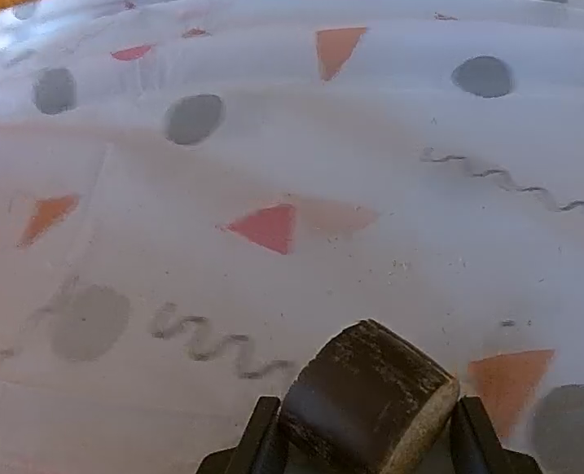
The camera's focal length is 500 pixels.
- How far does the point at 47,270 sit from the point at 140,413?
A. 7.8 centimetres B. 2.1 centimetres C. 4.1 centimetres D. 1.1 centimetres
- A
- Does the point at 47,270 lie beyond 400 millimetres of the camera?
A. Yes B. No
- B
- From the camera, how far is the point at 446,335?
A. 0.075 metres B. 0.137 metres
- B
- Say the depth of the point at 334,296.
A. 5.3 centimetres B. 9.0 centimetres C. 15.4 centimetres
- C
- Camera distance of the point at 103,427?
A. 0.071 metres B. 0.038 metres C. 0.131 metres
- C
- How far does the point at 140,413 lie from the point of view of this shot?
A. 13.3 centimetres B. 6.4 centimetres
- A
